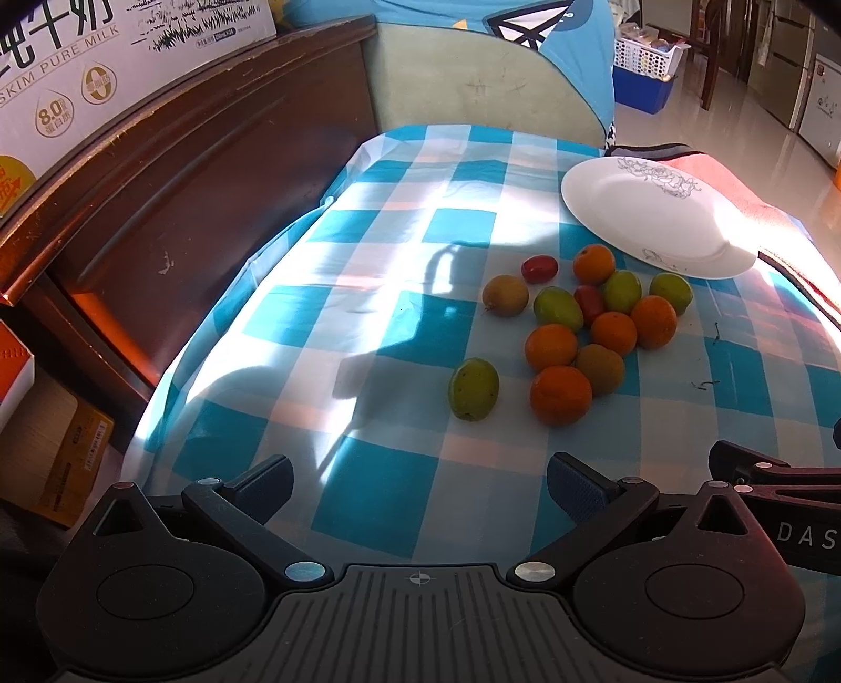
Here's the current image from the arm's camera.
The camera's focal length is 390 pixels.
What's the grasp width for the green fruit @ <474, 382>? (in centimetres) 2.8 centimetres
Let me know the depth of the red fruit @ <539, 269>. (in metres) 0.263 metres
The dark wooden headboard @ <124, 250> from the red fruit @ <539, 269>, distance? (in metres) 0.275 metres
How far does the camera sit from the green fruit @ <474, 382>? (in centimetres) 20.6 centimetres
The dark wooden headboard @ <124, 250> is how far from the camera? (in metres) 0.179 metres
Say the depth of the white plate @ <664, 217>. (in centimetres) 30.7 centimetres
